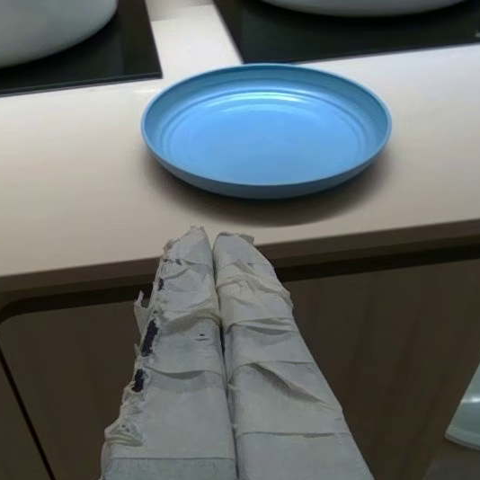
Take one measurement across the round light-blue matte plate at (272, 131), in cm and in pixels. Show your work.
Actual span ≈ 19.5 cm
Endpoints: (142, 131), (390, 131)
Span in pixels = 390 − 142 = 248 px
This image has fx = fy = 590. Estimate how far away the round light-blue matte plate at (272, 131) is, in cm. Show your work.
Distance = focal length × actual span / span in pixels = 590 × 19.5 / 248 = 46.4 cm
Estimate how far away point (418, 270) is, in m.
0.43
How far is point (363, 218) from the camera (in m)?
0.41
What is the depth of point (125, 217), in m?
0.43
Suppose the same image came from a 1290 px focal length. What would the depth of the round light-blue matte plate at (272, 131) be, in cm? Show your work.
Distance = focal length × actual span / span in pixels = 1290 × 19.5 / 248 = 101.4 cm
